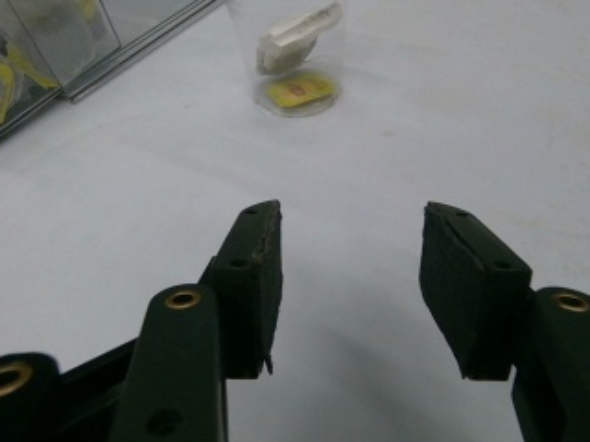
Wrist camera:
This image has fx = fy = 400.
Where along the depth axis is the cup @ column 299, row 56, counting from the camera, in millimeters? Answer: 188 mm.
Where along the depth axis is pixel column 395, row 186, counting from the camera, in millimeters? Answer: 172 mm.
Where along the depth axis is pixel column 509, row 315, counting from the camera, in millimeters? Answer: 71 mm.
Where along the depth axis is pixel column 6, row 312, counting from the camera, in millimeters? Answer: 152 mm.
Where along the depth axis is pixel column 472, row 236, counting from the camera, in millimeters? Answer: 81 mm.
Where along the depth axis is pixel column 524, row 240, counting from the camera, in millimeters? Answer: 148 mm.
